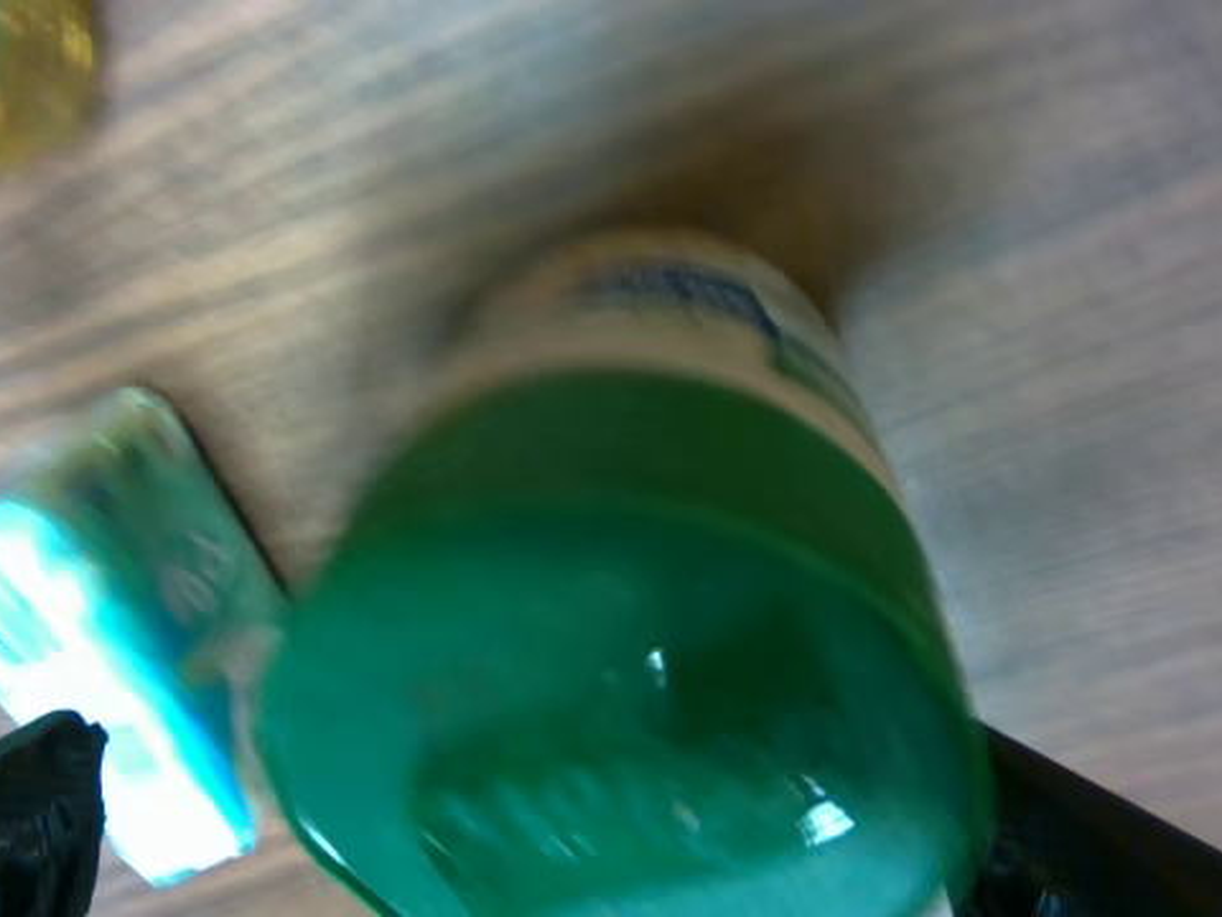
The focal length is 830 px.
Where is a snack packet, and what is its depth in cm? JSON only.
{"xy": [90, 582], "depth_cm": 12.9}
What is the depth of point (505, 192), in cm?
13.4
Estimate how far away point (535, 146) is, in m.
0.130
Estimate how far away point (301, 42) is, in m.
0.128
